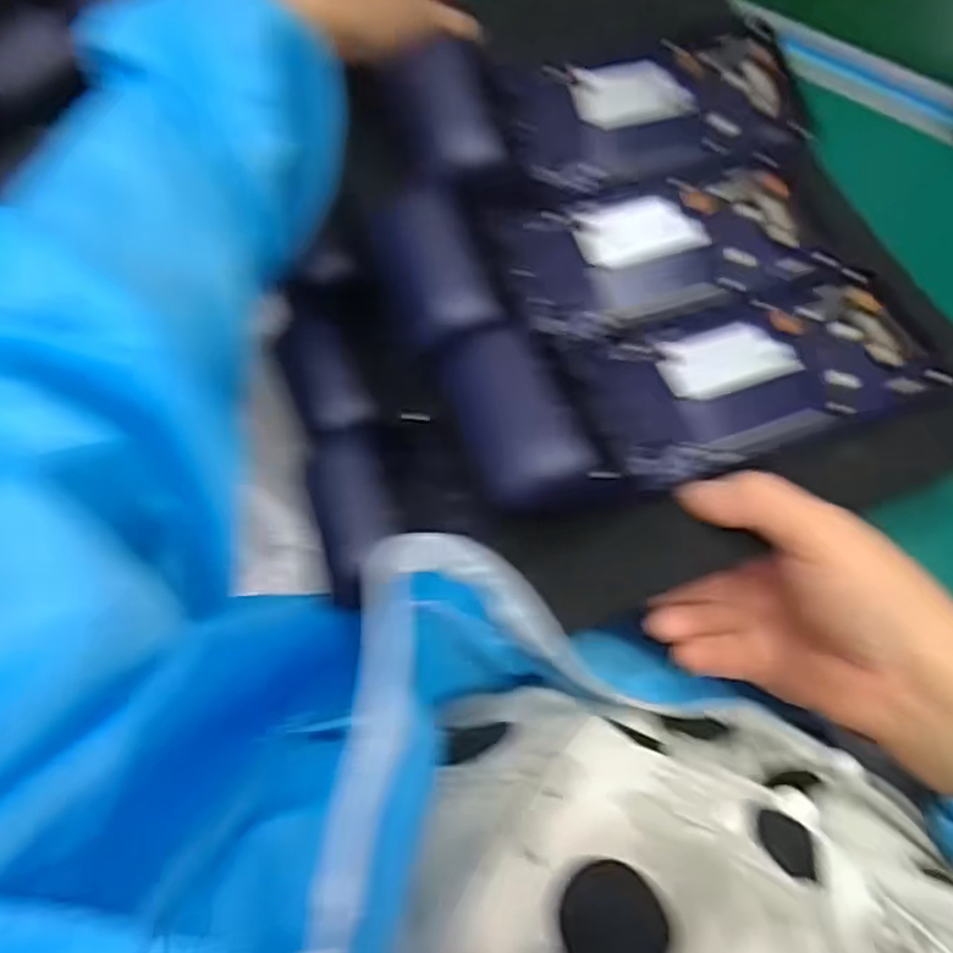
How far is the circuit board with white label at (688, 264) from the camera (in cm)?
37.5
